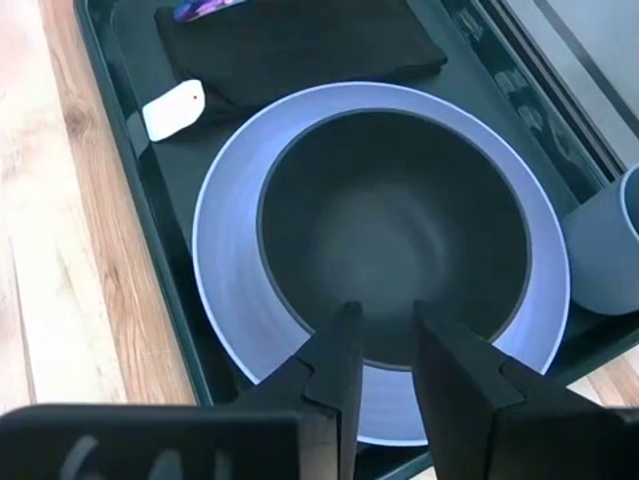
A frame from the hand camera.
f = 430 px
Query: What is the distance between the camera and the spot at (293, 58)?
Result: 369 mm
Query: am i right that the spot at (28, 310) is further from camera than the spot at (408, 352)
Result: yep
Query: distance camera the spot at (522, 24)
Result: 418 mm
Query: What's the distance from my viewpoint to the spot at (77, 392)?
Result: 250 mm
